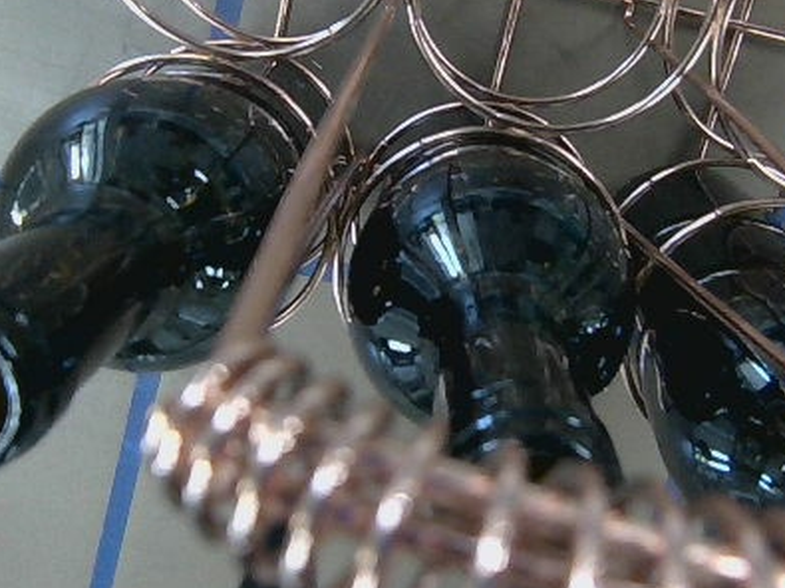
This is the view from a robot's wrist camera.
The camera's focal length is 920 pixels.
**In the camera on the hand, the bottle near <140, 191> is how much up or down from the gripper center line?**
Up: 6.0 centimetres

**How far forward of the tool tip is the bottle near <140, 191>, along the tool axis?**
Around 3.6 centimetres

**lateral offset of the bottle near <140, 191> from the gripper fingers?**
Left: 7.4 centimetres

